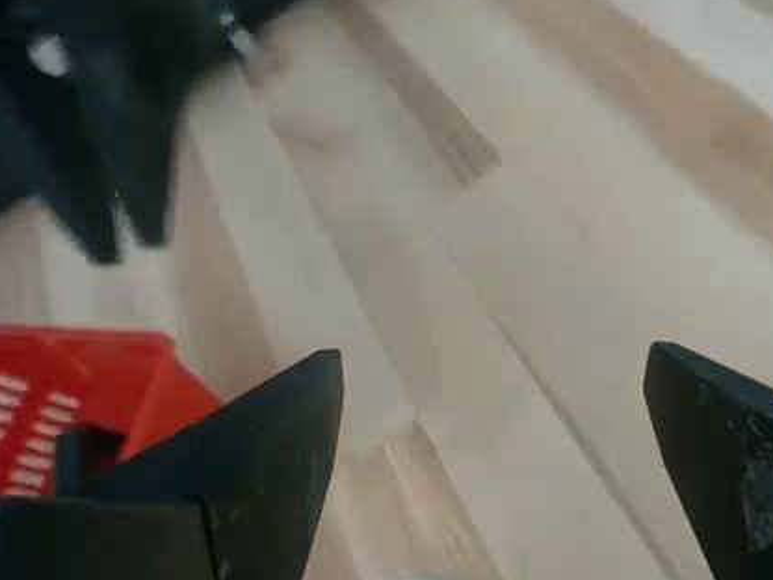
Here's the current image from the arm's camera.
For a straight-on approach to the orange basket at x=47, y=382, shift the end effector 7.4 inches left and 3.2 inches down.
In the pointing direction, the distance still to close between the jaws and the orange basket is 5.3 inches.
